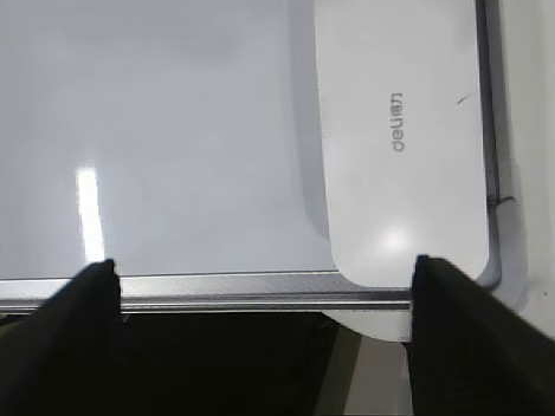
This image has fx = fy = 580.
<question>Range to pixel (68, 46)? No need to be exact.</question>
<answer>29 centimeters</answer>
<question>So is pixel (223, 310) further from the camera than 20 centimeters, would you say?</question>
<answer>yes</answer>
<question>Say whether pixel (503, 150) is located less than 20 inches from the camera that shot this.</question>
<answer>yes</answer>
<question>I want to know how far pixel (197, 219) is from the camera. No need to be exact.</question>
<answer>29 centimeters</answer>
